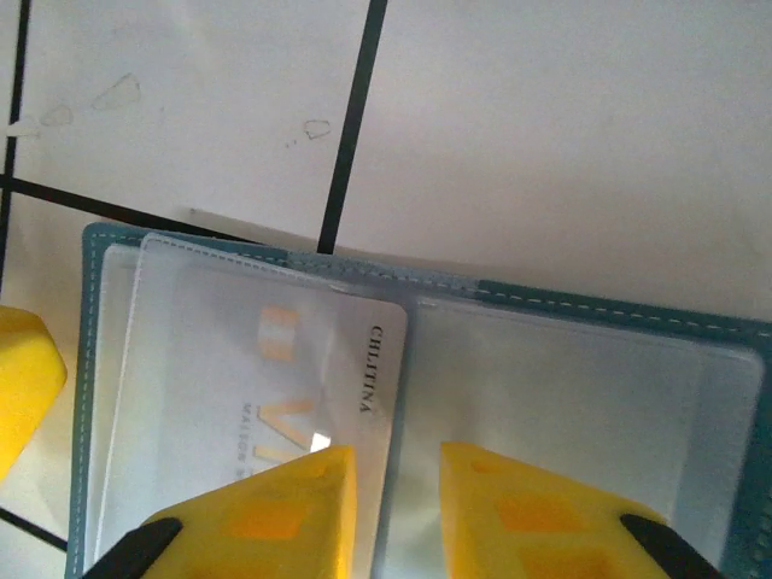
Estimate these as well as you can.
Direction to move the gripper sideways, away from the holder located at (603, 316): left.
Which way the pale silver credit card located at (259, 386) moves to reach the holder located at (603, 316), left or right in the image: right.
